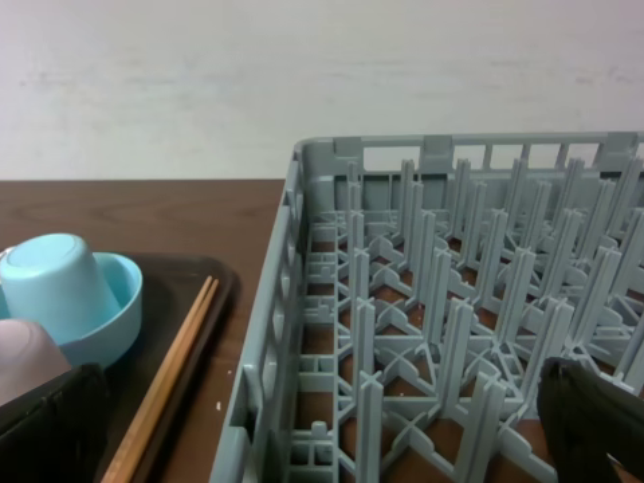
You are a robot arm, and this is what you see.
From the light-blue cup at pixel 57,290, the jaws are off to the right as seen in the photo.
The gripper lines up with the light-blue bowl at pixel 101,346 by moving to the left.
